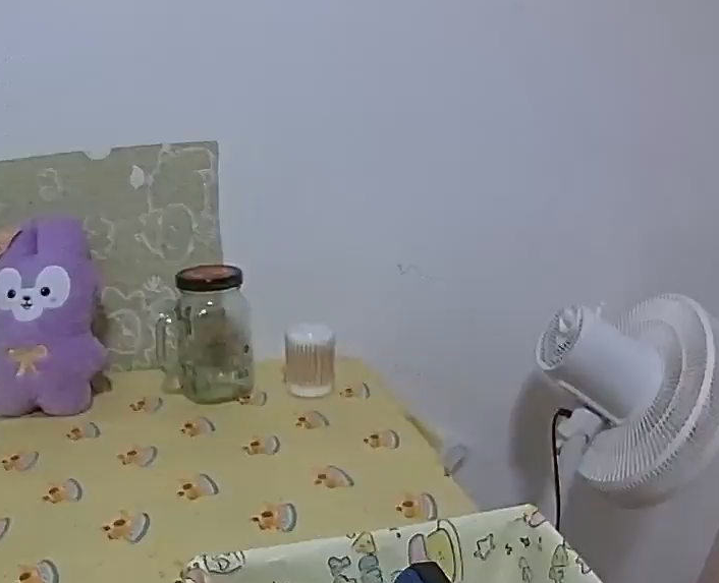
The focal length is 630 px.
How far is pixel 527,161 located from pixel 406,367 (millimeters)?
333 mm.

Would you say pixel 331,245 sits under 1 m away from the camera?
Yep.

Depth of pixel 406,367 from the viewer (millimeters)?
858 mm.

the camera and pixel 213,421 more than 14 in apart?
Yep.

